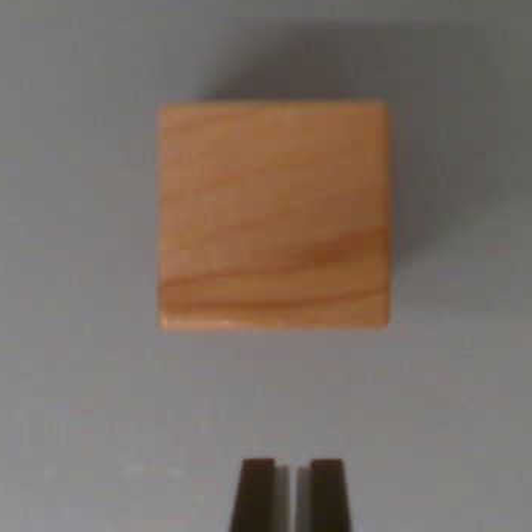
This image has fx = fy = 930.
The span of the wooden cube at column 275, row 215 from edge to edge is 0.04 m.
